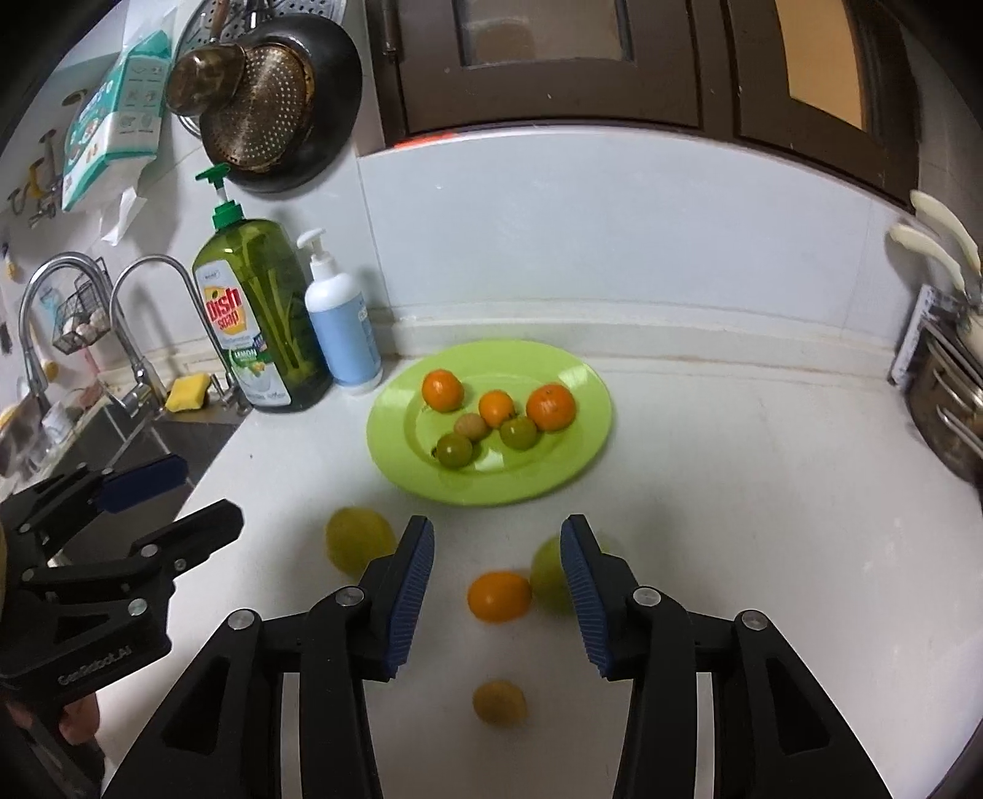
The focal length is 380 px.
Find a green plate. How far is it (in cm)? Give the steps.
Location: (404, 428)
Endpoints: (367, 422), (610, 422)
Apparent size = 610 - 367 = 243 px
Physical size ≈ 21.8 cm
Depth = focal length × physical size / apparent size = 380 × 21.8 / 243 = 34.1 cm
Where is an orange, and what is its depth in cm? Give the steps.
Location: (551, 406)
Endpoints: (537, 389), (568, 425)
Apparent size = √((568 - 537)² + (425 - 389)²) = 48 px
Physical size ≈ 4.0 cm
Depth = focal length × physical size / apparent size = 380 × 4.0 / 48 = 31.7 cm
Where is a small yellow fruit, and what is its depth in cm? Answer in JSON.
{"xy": [360, 536], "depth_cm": 22.1}
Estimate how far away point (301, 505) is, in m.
0.296
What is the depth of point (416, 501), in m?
0.291
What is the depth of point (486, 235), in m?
0.360
